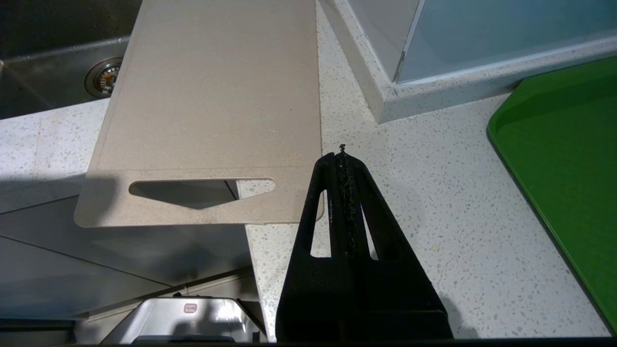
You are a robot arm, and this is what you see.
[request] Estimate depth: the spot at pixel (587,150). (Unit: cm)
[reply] 33.6 cm
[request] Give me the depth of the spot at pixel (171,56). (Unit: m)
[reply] 0.392 m
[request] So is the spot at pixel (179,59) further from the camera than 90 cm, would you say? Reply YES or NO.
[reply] NO
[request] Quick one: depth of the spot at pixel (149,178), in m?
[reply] 0.321 m
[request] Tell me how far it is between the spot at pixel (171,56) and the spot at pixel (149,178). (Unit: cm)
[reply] 17.0 cm
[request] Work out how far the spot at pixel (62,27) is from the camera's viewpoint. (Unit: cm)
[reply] 65.8 cm
